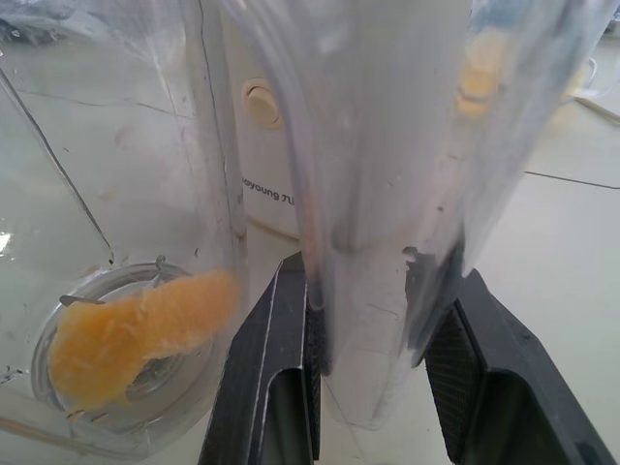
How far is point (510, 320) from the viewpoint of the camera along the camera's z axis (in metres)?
0.067

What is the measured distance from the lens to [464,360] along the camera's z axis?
0.063m

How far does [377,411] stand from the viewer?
0.319 ft

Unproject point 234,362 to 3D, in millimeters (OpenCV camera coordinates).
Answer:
(-11, 21, 61)

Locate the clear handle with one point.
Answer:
(378, 212)

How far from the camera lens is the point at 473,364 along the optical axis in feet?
0.200

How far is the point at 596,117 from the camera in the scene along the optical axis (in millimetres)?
291

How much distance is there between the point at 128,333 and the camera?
3.94 inches

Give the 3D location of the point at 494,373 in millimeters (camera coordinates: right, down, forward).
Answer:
(29, 22, 59)

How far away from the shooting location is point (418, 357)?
0.080m

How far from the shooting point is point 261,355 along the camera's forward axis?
6.1 centimetres
